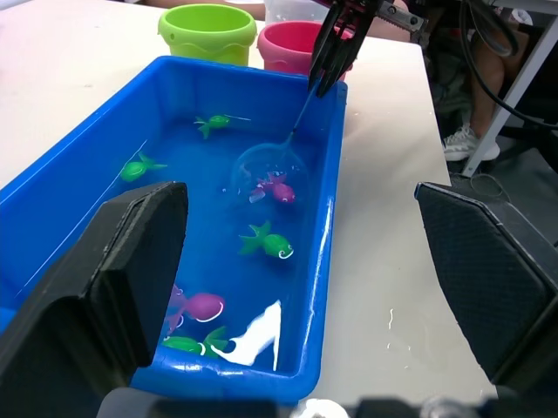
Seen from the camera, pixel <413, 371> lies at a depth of twenty-one centimetres.
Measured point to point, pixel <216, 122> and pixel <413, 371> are twenty-eight centimetres apart.
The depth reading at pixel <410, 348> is twenty-two centimetres.
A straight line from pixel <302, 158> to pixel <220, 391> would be twenty-three centimetres long.
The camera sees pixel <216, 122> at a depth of thirty-six centimetres.
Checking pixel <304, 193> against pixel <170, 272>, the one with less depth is pixel <170, 272>.
